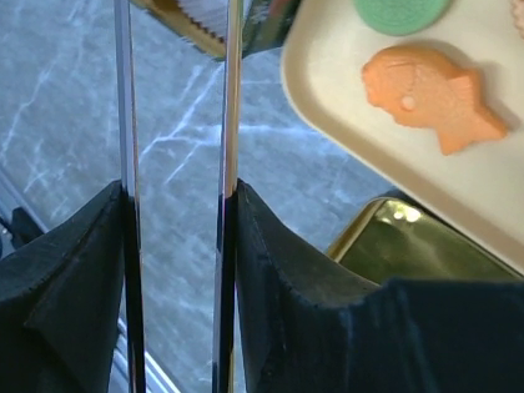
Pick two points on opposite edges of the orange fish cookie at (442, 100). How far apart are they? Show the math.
Actual size ≈ 6.2 cm
Edge pixels: (375, 55), (499, 139)
Size in the image = √((499 − 375)² + (139 − 55)²) = 150 px
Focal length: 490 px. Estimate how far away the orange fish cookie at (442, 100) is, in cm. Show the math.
Distance from the camera = focal length × actual size ÷ size in the image = 490 × 6.2 ÷ 150 = 20.3 cm
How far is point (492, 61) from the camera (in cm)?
20.3
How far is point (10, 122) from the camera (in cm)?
55.2
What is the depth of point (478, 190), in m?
0.221
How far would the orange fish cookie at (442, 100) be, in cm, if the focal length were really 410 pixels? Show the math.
Distance from the camera = focal length × actual size ÷ size in the image = 410 × 6.2 ÷ 150 = 16.9 cm
